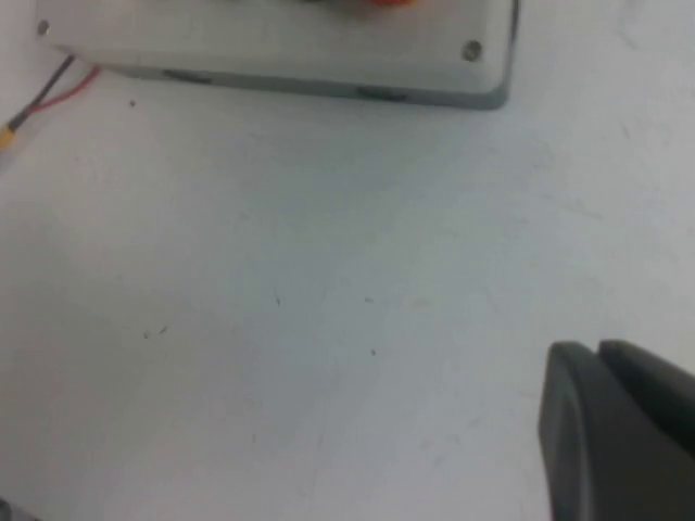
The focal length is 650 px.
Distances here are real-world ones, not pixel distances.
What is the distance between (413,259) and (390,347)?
1.66 inches

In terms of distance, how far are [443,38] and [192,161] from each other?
0.153 meters

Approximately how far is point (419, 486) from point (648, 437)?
25.3 cm

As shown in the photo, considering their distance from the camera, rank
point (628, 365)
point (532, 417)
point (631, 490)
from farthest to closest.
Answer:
point (532, 417) > point (628, 365) > point (631, 490)

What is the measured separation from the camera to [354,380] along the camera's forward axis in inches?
12.17

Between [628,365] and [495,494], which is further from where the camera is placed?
[495,494]

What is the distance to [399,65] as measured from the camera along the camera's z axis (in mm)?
245

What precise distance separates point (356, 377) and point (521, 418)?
7.6 cm

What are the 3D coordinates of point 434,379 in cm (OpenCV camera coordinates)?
(4.3, 5.1, 29.7)

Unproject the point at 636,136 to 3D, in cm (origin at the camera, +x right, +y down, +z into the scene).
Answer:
(12.1, -5.4, 26.9)

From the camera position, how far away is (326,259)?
313 mm

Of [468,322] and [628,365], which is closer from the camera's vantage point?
[628,365]

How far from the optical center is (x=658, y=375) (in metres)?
0.092

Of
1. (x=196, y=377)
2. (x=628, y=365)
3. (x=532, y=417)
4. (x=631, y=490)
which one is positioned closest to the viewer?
(x=631, y=490)

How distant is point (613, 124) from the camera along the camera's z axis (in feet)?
0.892

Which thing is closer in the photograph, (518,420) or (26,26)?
(518,420)

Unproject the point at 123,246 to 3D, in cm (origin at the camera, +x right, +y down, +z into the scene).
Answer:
(-11.5, -1.1, 35.0)

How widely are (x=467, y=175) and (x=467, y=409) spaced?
0.104 metres

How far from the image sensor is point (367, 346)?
307 mm

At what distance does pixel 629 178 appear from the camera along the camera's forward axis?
0.886ft

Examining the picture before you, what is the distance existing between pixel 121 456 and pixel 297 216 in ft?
0.527

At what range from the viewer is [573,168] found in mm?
277

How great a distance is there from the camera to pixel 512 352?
28.7 centimetres
